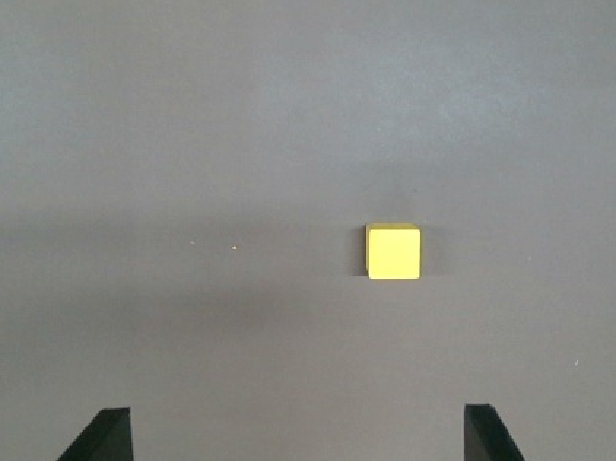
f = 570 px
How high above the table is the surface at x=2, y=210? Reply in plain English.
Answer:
Measured up from the table, the surface at x=2, y=210 is at 0.0 cm.
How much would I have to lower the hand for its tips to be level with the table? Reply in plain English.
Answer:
To bring its tips level with the table, the hand must descend 43.7 cm.
